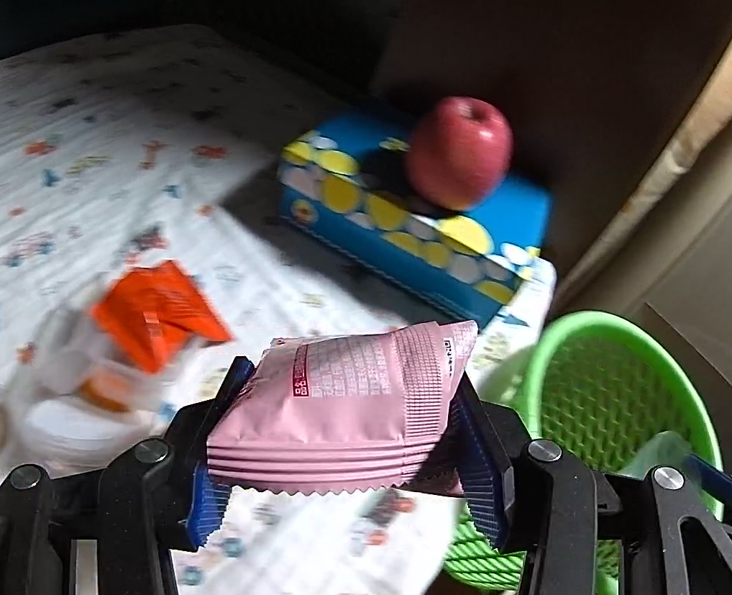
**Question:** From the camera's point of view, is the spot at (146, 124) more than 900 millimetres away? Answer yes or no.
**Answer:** No.

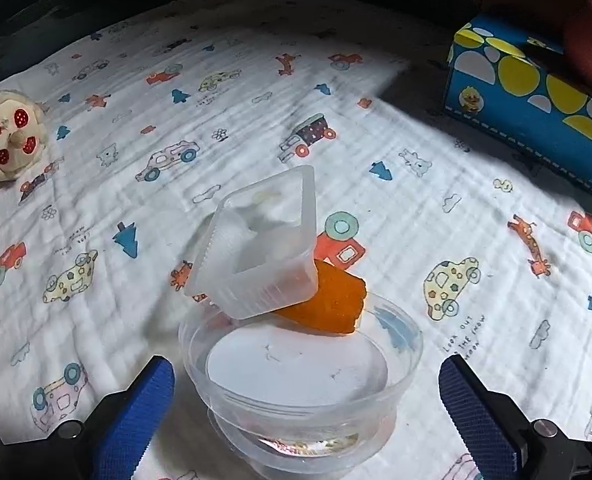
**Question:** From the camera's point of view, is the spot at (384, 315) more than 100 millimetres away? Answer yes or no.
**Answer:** Yes.

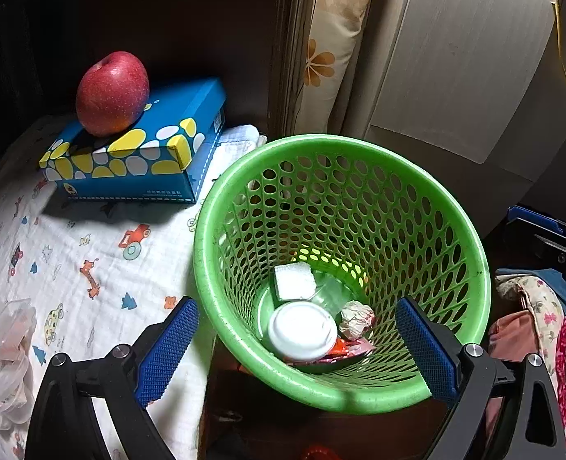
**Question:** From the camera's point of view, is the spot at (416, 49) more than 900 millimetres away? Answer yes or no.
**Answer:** No.

